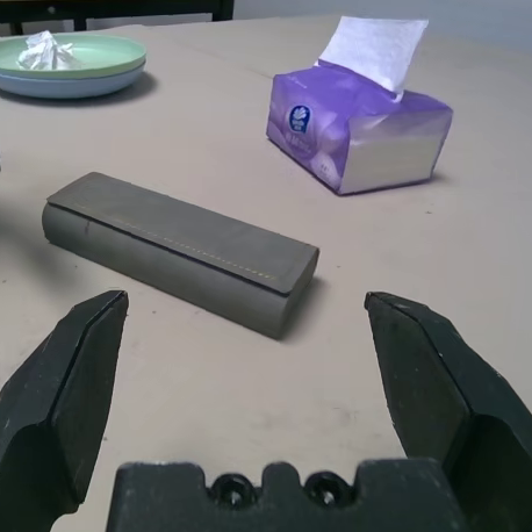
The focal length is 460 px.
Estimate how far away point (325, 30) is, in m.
0.93
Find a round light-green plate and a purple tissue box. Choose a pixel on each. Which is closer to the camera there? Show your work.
Round light-green plate: pixel (106, 55), depth: about 57.4 cm
Purple tissue box: pixel (361, 136), depth: about 33.0 cm
Depths: 33.0 < 57.4
Answer: purple tissue box
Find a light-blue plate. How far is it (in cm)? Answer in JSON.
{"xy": [44, 88], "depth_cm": 44.9}
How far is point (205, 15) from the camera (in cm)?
150.8
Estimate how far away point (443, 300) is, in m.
0.26
